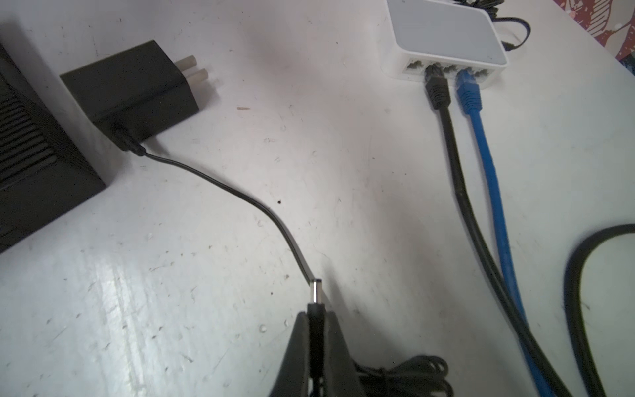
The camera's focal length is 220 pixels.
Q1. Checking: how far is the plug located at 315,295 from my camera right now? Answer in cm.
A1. Approximately 9.5 cm

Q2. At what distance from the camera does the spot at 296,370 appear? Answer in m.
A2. Approximately 0.064 m

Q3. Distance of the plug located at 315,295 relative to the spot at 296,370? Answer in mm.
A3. Approximately 33 mm

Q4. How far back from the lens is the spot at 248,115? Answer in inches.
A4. Approximately 5.9 in

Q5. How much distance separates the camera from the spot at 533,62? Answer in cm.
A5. Approximately 22.9 cm

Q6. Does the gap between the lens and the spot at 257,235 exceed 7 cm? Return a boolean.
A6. True

